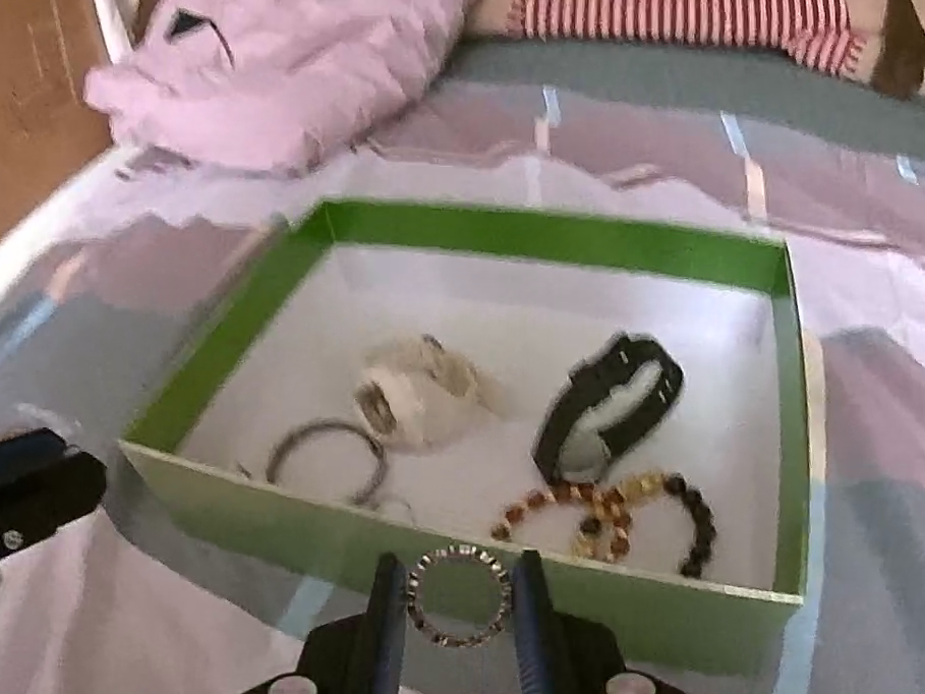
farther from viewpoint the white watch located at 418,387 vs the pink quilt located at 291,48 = pink quilt
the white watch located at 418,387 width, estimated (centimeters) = 6.4
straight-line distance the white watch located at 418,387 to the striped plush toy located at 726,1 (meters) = 0.851
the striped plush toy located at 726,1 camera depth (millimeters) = 731
